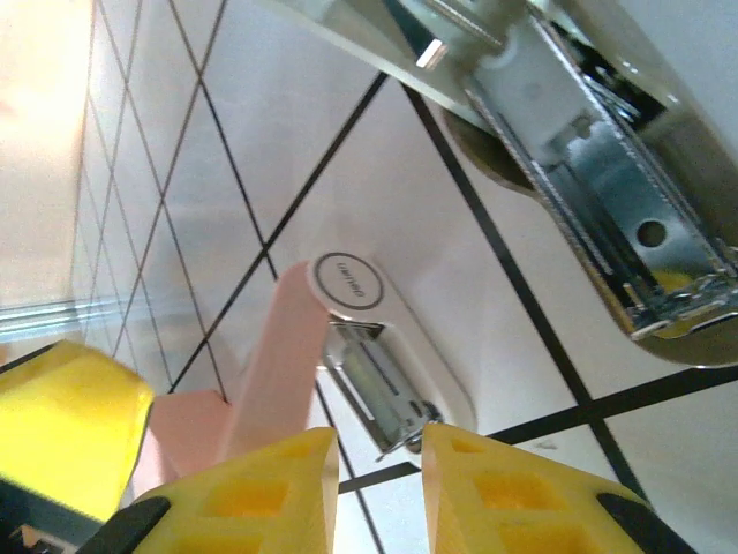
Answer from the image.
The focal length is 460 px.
the pink stapler at <346, 346> z distance from camera (centimeters)	12
nearer to lens (the point at <587, 68> / the point at <57, 403>)	point at <587, 68>
depth of the point at <446, 294> (centimeters)	12
farther of the point at <697, 81> and the point at <69, 330>	point at <69, 330>
the pink stapler at <346, 346> to the point at <604, 76> straight line (centimeters)	8
